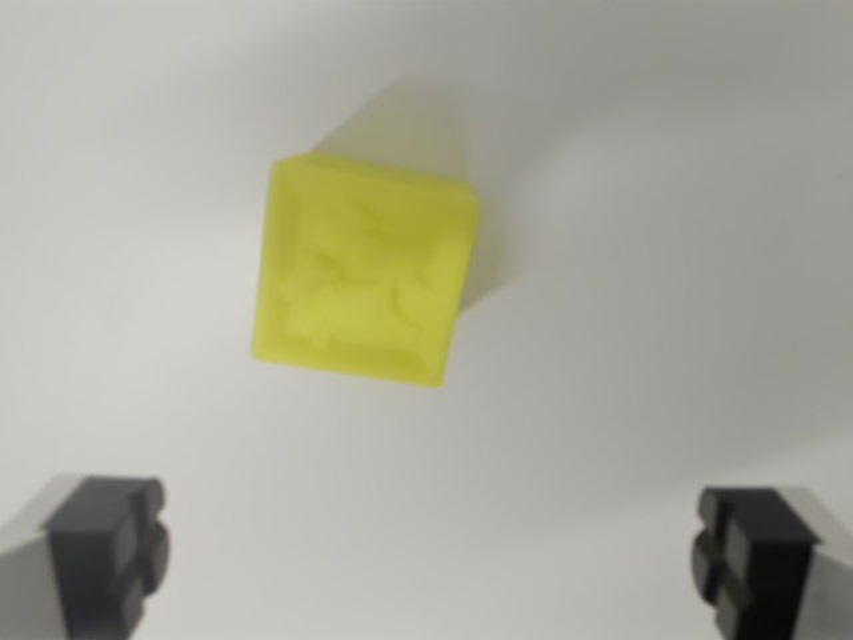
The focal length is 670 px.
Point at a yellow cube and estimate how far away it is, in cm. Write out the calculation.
Pixel: (368, 240)
Opposite edges: (262, 251), (462, 284)
Apparent span = sqrt((462 - 262)^2 + (284 - 251)^2) = 203 px
True span: about 5.3 cm
Depth = focal length * true span / apparent span = 670 * 5.3 / 203 = 17.5 cm
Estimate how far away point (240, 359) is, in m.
0.238
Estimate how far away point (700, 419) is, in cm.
24.8
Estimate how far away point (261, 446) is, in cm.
24.8
